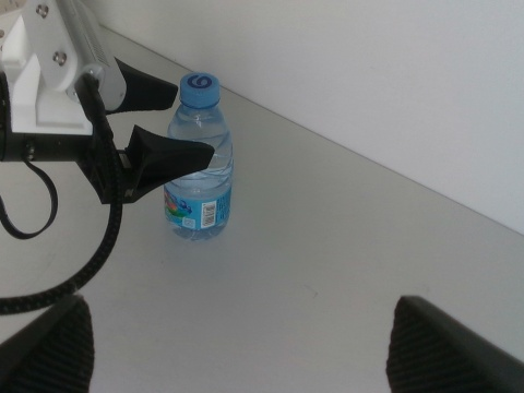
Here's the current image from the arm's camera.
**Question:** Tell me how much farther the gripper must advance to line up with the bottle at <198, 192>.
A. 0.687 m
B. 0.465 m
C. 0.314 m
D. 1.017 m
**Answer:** C

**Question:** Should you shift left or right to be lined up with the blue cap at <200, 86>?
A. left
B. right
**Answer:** A

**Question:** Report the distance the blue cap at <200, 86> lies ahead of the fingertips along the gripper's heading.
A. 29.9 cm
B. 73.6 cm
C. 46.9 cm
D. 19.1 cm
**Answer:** A

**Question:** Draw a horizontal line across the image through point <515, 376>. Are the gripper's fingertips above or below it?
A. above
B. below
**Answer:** A

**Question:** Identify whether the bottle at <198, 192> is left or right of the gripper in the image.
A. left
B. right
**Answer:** A

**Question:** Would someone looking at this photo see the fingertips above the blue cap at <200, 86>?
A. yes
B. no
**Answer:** B

